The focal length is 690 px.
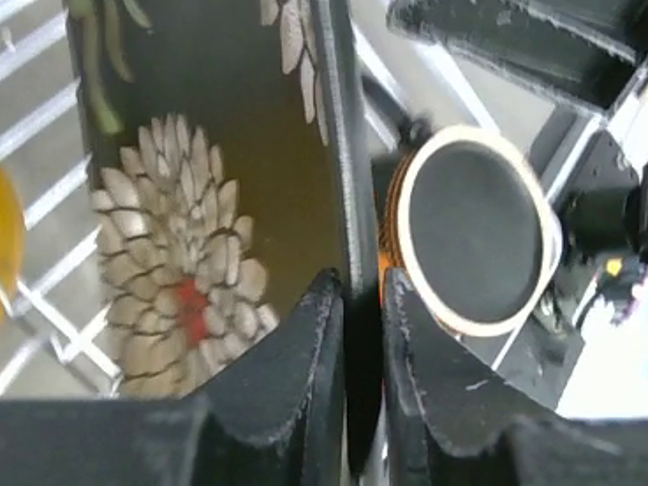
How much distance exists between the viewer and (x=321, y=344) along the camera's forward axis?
102 mm

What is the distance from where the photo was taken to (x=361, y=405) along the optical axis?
0.12 m

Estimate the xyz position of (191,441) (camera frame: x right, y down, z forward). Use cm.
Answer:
(-0.7, 1.0, 3.5)

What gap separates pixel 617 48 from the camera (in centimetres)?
20.5

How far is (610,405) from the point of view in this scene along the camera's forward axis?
0.60m

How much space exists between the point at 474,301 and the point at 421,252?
0.04m

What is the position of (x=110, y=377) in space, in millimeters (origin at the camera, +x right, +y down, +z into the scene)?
(-110, 69, 365)

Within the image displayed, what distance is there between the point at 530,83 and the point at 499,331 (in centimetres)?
15.1

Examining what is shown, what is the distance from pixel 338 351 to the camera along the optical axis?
0.11 m

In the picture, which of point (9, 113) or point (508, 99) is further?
point (508, 99)

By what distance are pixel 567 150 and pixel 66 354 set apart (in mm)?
433

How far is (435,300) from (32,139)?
0.710 ft

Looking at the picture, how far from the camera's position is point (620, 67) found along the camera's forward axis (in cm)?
21.4

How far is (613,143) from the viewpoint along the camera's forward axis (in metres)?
0.62

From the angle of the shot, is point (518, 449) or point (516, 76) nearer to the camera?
point (518, 449)

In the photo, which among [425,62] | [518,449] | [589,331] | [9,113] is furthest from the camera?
[589,331]

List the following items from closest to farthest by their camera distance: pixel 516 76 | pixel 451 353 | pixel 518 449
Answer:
1. pixel 518 449
2. pixel 451 353
3. pixel 516 76

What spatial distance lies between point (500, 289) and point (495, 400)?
270mm

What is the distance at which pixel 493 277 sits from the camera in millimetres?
340

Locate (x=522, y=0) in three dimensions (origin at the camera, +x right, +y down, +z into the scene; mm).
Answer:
(62, -75, 206)

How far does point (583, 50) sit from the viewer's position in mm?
216

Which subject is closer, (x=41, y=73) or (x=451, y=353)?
(x=451, y=353)

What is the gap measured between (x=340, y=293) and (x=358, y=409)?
0.02 m
